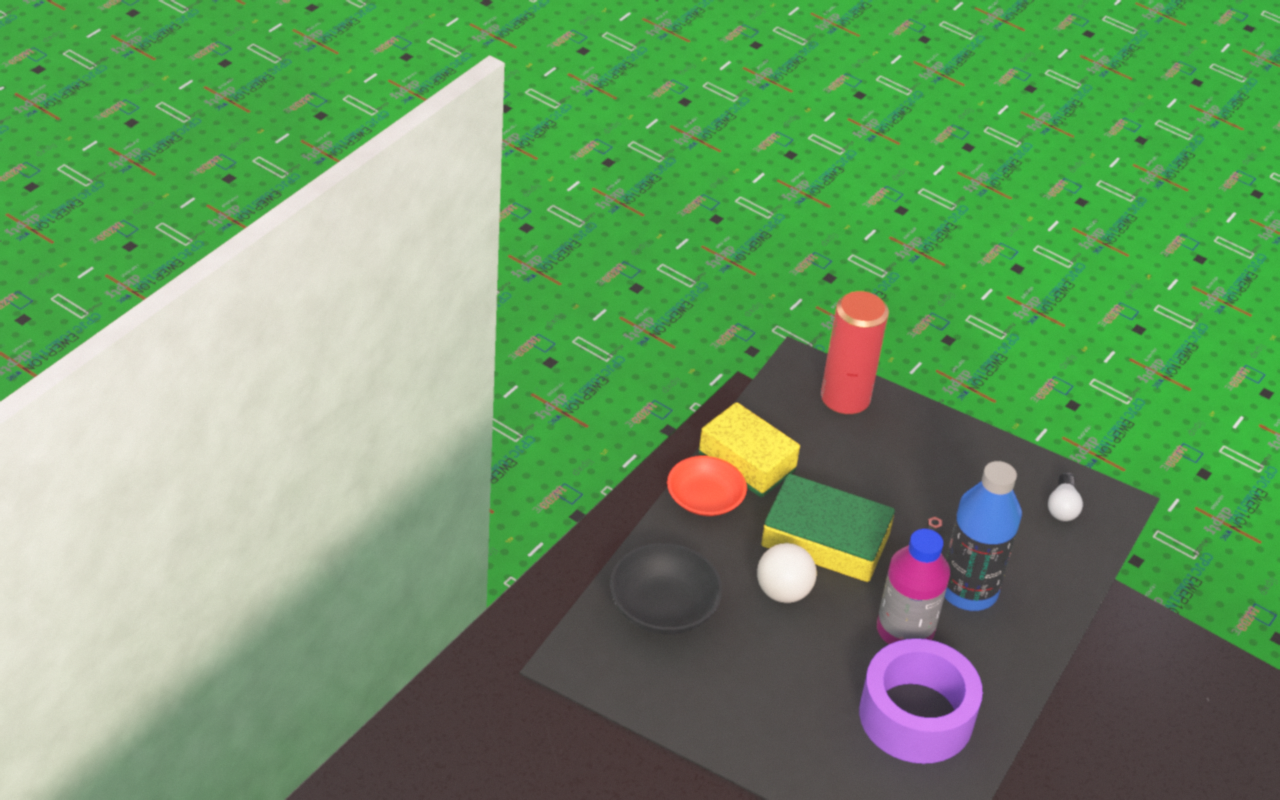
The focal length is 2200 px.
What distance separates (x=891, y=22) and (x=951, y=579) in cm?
221.5

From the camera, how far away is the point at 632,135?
3854mm

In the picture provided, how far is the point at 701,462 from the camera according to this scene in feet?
7.33

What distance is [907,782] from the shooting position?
1992 mm

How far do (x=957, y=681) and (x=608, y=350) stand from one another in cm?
151.0

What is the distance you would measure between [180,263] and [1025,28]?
1670 mm

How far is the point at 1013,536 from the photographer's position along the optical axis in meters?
2.08

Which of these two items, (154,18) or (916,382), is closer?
(916,382)

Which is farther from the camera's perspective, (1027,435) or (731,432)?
(1027,435)

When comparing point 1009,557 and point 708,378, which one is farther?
point 708,378

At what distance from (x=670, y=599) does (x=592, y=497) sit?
1.13 metres

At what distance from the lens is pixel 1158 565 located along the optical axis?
126.96 inches

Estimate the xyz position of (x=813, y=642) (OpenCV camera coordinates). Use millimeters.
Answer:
(165, 231, 2099)

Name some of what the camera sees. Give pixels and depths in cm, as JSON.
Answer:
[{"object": "sponge", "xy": [750, 448], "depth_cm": 222.0}]

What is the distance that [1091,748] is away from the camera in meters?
2.04

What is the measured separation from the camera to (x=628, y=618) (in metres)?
2.07

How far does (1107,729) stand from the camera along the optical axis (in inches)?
80.83

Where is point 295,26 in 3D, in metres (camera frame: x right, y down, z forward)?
(-0.628, -0.681, 4.010)
